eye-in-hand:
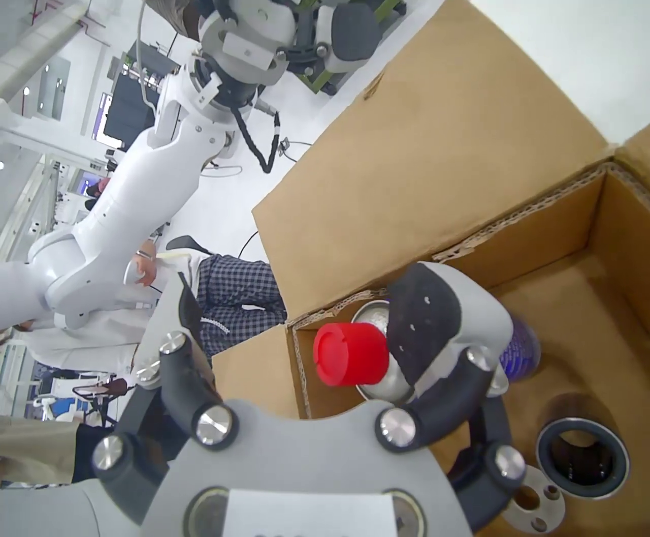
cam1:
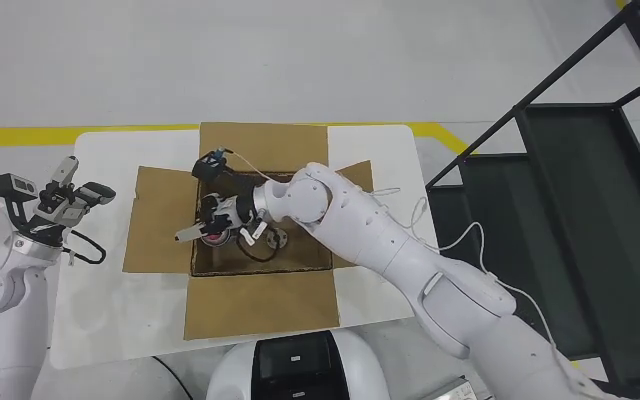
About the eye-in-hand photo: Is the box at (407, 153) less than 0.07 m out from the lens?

no

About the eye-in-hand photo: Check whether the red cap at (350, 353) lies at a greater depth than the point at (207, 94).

no

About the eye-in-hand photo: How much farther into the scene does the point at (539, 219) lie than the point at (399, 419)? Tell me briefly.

0.063 m farther.

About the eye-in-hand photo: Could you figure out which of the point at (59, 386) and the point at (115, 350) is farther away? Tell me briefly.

The point at (59, 386), by depth.

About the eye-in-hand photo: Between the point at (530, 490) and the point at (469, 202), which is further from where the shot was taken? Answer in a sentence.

The point at (530, 490) is the more distant one.

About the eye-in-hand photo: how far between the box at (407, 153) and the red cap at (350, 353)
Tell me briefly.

0.121 m or so.

